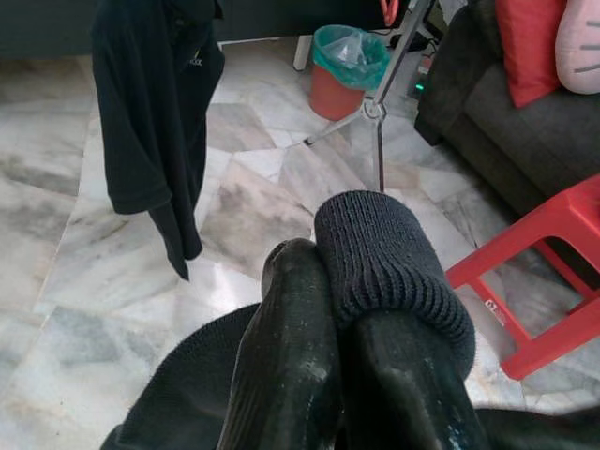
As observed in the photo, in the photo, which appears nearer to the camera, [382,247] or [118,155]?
[382,247]

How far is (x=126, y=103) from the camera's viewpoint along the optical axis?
1.501ft

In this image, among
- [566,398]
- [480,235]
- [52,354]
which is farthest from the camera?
[480,235]

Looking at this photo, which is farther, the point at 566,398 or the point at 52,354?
the point at 566,398

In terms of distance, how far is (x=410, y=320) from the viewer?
6.2 centimetres

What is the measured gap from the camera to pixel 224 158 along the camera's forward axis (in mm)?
1234

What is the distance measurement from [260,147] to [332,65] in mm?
372

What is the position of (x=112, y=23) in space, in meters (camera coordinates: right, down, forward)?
(-0.207, -0.214, 0.403)

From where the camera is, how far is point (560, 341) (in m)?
0.898

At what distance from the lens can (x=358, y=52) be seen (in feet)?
4.470

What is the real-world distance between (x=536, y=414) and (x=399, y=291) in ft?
0.190

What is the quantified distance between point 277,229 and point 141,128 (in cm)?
65.9

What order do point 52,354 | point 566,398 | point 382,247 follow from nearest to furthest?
point 382,247, point 52,354, point 566,398

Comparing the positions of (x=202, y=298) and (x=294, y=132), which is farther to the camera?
(x=294, y=132)

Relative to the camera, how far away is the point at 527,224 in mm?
898

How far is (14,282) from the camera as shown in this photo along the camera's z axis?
886mm

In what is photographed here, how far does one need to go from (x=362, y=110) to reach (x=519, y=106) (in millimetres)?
477

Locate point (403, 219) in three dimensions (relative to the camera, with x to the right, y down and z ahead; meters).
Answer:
(0.021, -0.001, 0.080)

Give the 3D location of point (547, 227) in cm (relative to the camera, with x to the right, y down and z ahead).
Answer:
(55.3, 1.0, 85.8)

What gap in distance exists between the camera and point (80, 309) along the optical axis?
0.881 metres

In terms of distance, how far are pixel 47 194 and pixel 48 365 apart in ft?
1.548

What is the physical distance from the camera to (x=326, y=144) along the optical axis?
1386 mm

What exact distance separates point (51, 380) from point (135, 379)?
167 millimetres
